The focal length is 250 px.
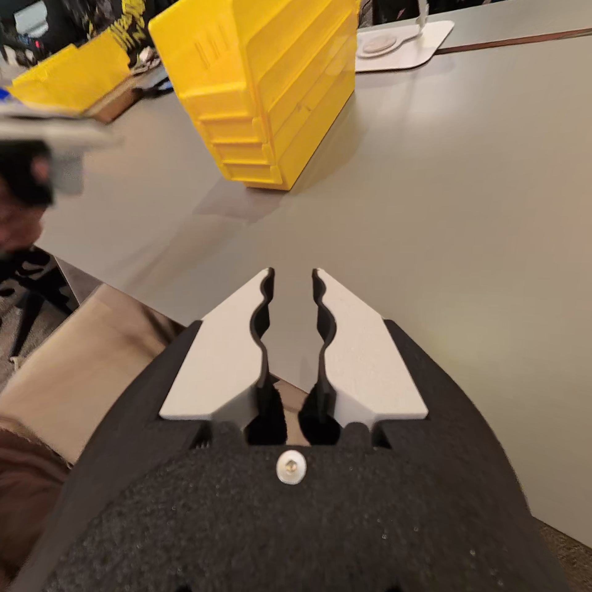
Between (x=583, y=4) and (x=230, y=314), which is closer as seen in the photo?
(x=230, y=314)

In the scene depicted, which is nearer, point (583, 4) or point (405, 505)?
point (405, 505)

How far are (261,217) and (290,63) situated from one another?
16.3cm

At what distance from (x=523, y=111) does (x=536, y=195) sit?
0.15 m

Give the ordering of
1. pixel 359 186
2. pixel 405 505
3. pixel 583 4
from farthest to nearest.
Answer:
pixel 583 4, pixel 359 186, pixel 405 505

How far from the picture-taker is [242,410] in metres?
0.07

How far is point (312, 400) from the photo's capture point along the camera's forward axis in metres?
0.20

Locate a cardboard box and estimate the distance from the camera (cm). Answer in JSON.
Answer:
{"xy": [112, 99], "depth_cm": 72.9}

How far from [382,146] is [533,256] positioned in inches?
9.03

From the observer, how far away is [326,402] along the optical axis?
7.3 centimetres

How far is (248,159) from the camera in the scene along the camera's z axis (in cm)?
30.1

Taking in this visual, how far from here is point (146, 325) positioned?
1.295ft

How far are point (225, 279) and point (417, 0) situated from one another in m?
2.15

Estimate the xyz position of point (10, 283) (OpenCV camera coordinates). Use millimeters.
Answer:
(-1826, -80, 1589)

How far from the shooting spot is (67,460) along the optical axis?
27.6 centimetres

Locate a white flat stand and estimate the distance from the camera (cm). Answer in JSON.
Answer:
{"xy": [403, 48], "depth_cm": 45.9}

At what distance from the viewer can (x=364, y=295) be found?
0.770ft

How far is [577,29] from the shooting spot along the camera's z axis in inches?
13.81

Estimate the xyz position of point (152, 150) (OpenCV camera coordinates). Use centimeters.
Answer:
(-31.6, -32.0, 54.5)
